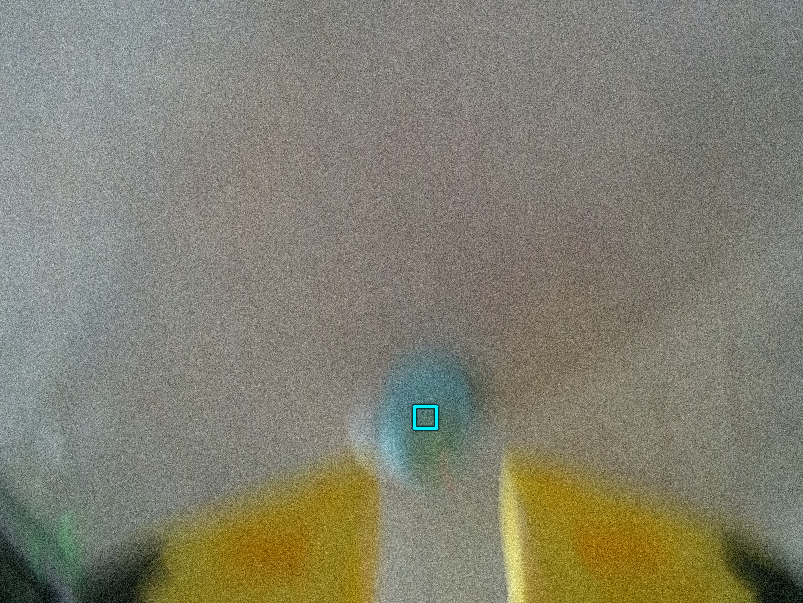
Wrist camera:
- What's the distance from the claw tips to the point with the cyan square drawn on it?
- 1.2 centimeters
